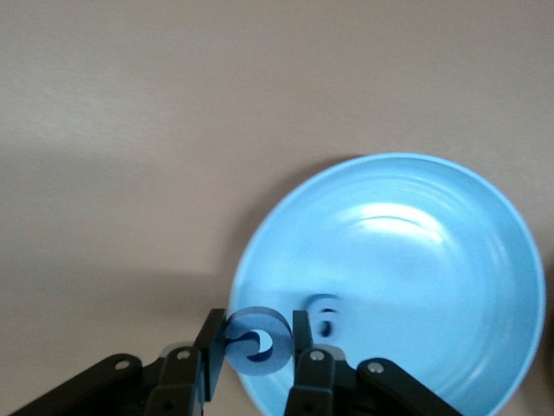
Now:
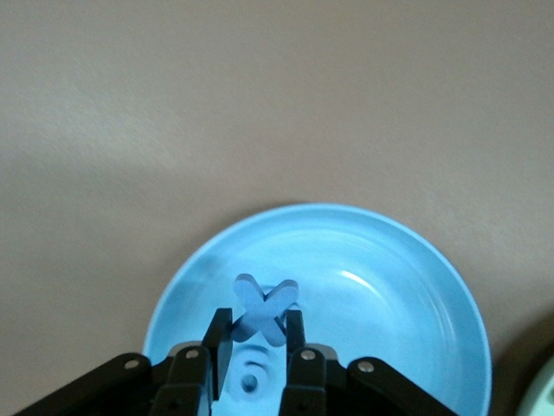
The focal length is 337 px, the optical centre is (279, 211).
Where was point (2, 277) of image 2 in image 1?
[38, 328]
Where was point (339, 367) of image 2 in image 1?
on the gripper
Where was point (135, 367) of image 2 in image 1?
on the gripper
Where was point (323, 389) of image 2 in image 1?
on the gripper
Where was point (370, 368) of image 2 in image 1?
on the gripper
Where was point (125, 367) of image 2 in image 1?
on the gripper
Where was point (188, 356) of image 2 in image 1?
on the gripper
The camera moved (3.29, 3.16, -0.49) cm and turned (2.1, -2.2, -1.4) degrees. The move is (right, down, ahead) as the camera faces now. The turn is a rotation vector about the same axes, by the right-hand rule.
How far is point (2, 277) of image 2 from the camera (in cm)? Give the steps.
Same point in image 1: (38, 328)
Lens distortion: small
Corrected for the turn = (38, 328) rotated by (-2.1, 2.2, 1.4) degrees = (51, 333)
Disparity in y = 333 - 277 = 56 px
Pixels from centre = 333 - 211 = 122 px
Depth = (focal length · move down - pixels from centre · move ahead) / disparity = (337 · 3.16 - 122 · (-0.49)) / 56 = (1064.92 - (-59.78)) / 56 = 1124.7 / 56 = 20.1 cm
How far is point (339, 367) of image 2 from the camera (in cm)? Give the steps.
Same point in image 1: it moves with the camera, so can't triangulate
Depth ≈ 11.9 cm
